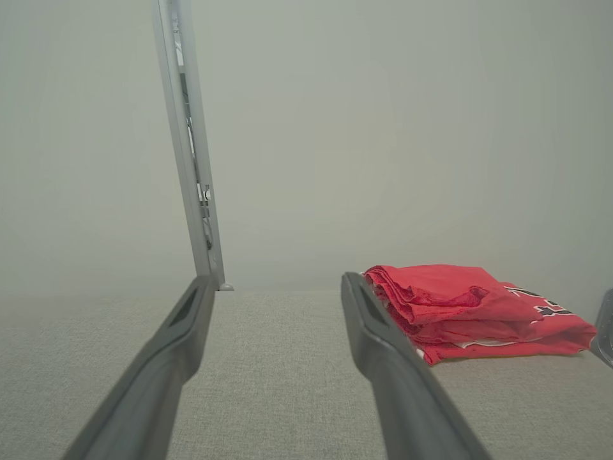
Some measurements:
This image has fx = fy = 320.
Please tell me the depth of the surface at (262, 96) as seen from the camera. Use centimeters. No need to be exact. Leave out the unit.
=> 69
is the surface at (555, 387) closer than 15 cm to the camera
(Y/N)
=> N
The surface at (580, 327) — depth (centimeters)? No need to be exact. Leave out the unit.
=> 36
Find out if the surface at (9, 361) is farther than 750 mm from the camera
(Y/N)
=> N
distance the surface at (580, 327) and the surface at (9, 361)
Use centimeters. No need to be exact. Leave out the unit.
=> 66
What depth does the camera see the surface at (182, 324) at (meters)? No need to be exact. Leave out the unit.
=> 0.08
